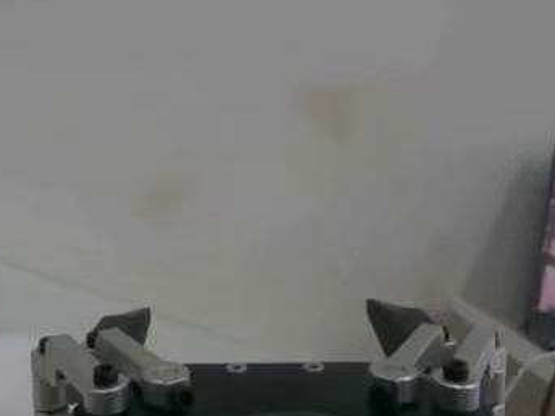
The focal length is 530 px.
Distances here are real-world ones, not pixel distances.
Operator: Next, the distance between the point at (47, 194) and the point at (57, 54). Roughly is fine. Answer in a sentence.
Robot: It comes to 16 cm.
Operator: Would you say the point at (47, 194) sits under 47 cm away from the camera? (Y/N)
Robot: N
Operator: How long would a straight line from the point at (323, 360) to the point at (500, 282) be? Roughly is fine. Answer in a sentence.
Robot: They're about 27 cm apart.
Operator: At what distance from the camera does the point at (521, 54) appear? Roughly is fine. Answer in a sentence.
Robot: It's roughly 71 cm from the lens.
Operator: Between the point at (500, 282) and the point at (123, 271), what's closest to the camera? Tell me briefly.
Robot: Closer: the point at (123, 271)
